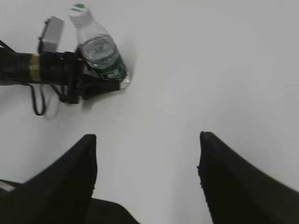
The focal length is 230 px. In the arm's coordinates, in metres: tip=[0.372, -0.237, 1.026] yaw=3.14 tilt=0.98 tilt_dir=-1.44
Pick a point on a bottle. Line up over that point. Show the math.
Bottle: at (100, 53)
Spot straight below the gripper: (181, 209)
Error right in the picture ≈ -0.103 m
Error up in the picture ≈ 0.226 m
Picture right, in the arm's axes = (cos(yaw), sin(yaw)) = (cos(3.14), sin(3.14)) = (-1.000, 0.002)
Picture up, in the arm's axes = (-sin(yaw), cos(yaw)) = (-0.002, -1.000)
Move = error right × picture right + error up × picture up = -0.103 × (-1.000, 0.002) + 0.226 × (-0.002, -1.000) = (0.103, -0.226) m
Goal = tip + move = (0.372, -0.237) + (0.103, -0.226) = (0.475, -0.463) m
Distance to move = √(0.103² + (-0.226)²) = 0.248 m
Lined up already (within 0.02 m)? 0.248 ≥ 0.02, so no
